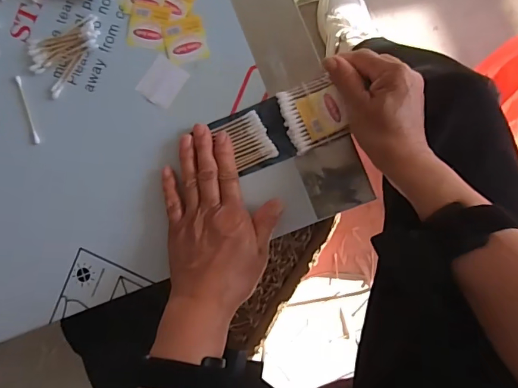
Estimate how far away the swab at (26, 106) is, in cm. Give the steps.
Edges: (17, 75), (37, 145)
Physical size: about 7.3 cm
Size in the image = sqrt((37 - 17)^2 + (145 - 75)^2) = 73 px
Focal length: about 420 px
Distance = focal length * physical size / size in the image = 420 * 7.3 / 73 = 42.0 cm
